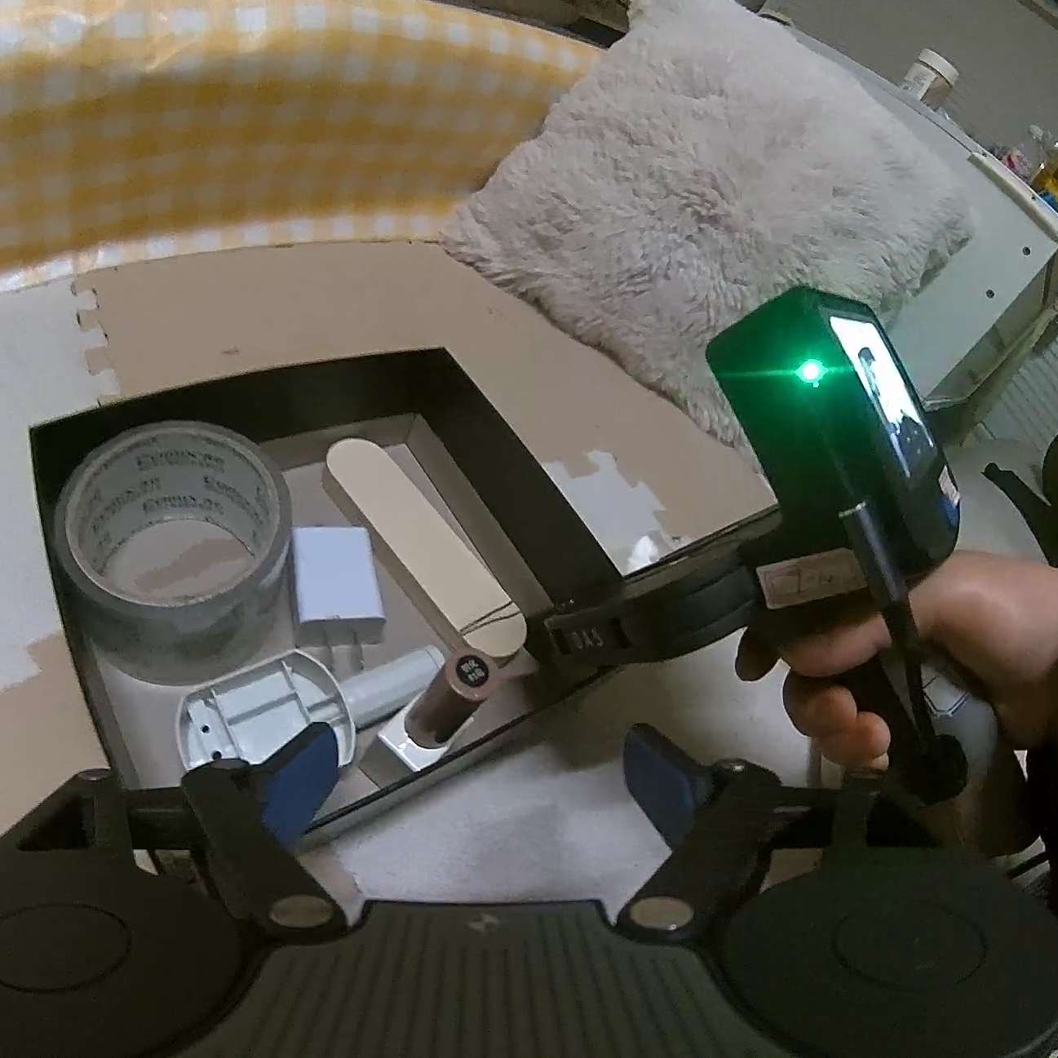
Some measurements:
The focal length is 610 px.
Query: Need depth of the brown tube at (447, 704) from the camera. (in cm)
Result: 17.4
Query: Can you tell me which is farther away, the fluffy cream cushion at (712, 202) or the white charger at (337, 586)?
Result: fluffy cream cushion
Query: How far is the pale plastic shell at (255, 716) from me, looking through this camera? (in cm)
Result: 20.9
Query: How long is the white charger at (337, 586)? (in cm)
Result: 5.0
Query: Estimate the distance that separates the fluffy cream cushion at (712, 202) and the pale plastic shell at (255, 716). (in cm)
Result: 43.9
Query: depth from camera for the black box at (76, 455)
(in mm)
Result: 197
